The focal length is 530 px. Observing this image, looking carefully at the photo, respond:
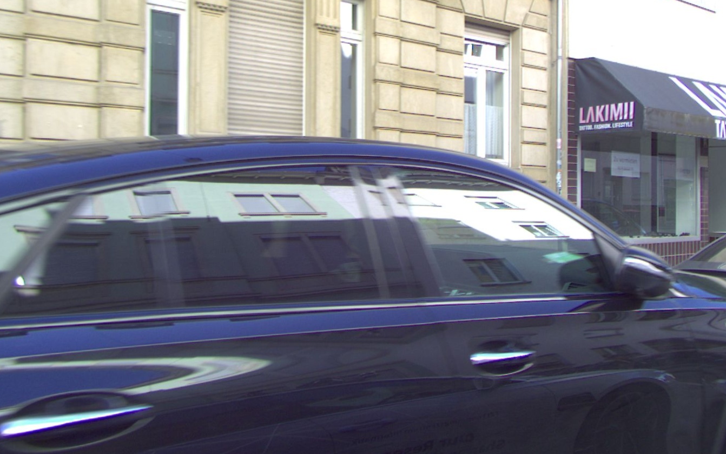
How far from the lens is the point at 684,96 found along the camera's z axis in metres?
8.76

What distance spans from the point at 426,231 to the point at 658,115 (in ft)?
25.7

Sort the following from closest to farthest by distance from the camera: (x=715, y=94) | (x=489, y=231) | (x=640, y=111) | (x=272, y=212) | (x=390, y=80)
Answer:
(x=272, y=212) → (x=489, y=231) → (x=390, y=80) → (x=640, y=111) → (x=715, y=94)

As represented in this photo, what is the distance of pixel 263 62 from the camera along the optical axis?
240 inches

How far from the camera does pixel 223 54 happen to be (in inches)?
224

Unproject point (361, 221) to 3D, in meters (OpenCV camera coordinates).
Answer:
(-0.01, -0.02, 1.45)

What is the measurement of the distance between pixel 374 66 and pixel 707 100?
636cm

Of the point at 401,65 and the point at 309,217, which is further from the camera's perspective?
the point at 401,65

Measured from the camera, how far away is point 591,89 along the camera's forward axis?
27.8ft

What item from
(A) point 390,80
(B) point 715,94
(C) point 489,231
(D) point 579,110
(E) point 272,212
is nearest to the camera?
(E) point 272,212

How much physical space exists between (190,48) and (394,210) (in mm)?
4751

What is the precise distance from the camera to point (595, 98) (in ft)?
27.5

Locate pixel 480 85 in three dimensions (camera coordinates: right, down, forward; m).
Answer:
(1.78, -2.07, 8.02)

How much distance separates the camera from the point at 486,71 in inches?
345

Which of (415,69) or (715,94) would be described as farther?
(715,94)

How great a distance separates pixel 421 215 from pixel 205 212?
65 centimetres

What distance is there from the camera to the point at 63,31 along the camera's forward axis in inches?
191

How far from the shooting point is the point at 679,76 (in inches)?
378

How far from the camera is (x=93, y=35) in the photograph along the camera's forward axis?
198 inches

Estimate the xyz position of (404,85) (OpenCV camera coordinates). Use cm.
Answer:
(55, -179, 691)

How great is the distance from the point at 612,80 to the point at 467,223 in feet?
24.7

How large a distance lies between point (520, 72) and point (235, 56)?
4435 mm
